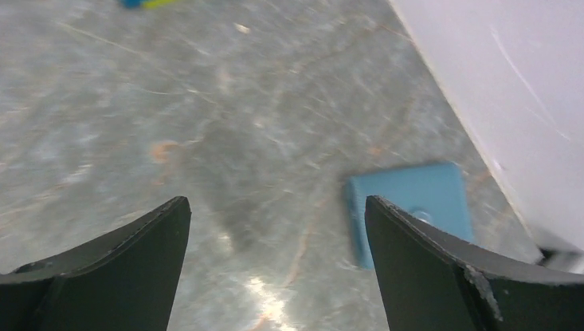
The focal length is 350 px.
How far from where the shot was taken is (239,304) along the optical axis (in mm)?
257

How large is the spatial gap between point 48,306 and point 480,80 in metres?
0.372

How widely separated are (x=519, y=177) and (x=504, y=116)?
0.260ft

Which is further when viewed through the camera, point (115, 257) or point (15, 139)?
point (15, 139)

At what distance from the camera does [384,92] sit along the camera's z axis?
1.059ft

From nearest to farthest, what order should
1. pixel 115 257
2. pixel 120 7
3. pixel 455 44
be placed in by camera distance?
1. pixel 115 257
2. pixel 120 7
3. pixel 455 44

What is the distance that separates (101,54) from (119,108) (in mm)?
44

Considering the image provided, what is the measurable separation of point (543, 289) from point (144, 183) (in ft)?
0.812

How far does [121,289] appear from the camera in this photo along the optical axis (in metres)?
0.084

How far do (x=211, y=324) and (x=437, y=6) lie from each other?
34.3 cm

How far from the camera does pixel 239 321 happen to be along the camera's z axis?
25.5 cm

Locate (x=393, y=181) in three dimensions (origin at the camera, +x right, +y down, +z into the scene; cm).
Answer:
(8.5, 1.3, 29.2)

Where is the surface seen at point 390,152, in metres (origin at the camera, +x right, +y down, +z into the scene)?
(0.089, -0.012, 0.314)

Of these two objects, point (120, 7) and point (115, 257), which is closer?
point (115, 257)

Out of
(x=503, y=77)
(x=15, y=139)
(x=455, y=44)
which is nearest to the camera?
(x=15, y=139)

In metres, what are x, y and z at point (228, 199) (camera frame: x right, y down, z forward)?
(-0.050, 0.027, 0.266)

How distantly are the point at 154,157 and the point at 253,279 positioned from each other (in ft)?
0.391

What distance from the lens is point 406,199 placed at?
291 millimetres

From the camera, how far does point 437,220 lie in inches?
11.67

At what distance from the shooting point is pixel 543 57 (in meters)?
0.279

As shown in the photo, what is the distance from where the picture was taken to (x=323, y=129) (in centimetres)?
29.9

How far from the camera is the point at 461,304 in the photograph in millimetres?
72

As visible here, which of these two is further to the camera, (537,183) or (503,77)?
(537,183)
